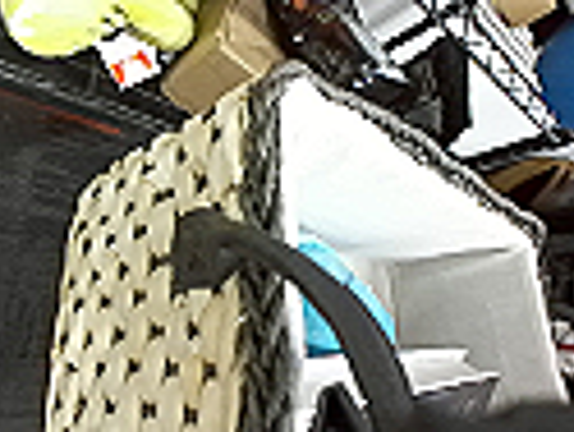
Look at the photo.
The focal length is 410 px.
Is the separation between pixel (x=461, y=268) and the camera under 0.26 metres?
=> no
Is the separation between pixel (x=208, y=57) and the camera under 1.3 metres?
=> yes
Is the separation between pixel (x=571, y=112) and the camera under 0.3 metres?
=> no
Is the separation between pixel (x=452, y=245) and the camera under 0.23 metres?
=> no
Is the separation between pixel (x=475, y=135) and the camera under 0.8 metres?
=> no
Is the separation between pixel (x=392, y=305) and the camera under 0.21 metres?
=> no
